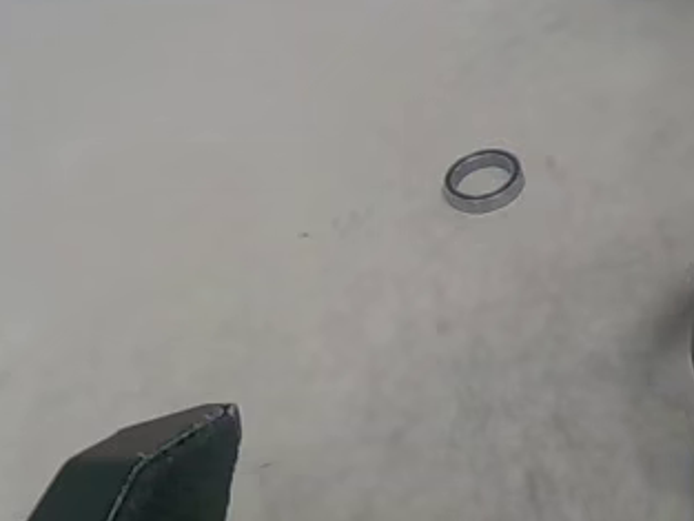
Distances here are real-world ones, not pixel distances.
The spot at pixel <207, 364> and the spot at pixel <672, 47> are 0.152 m apart.
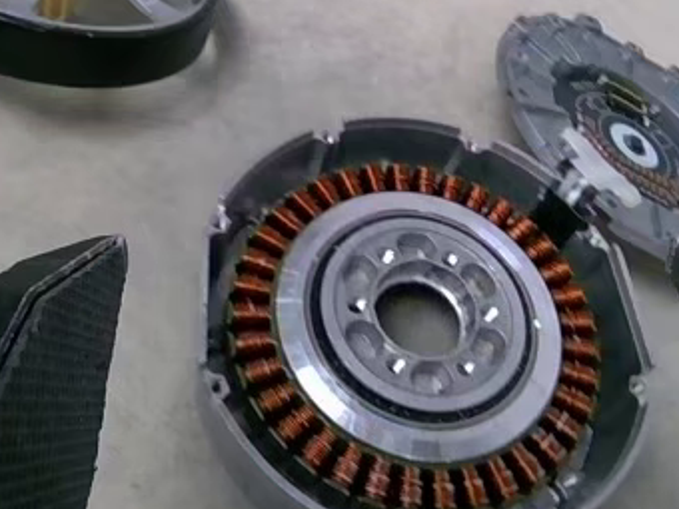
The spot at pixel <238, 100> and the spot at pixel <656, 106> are 0.117 m apart.
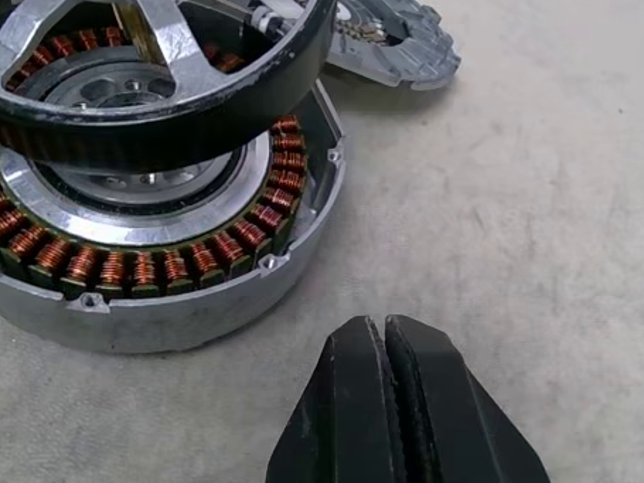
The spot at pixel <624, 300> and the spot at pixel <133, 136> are 0.142 m apart.
